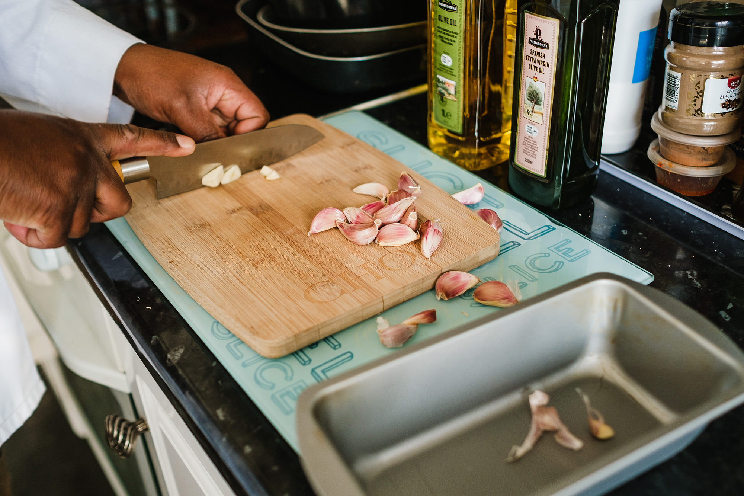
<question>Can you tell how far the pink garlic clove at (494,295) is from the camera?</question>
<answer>The camera sees the pink garlic clove at (494,295) at a depth of 22.1 inches.</answer>
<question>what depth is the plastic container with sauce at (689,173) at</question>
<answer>Seen from the camera, the plastic container with sauce at (689,173) lies at a depth of 24.0 inches.</answer>
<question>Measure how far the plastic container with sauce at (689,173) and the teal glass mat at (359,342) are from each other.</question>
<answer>The distance of the plastic container with sauce at (689,173) from the teal glass mat at (359,342) is about 10.9 inches.</answer>
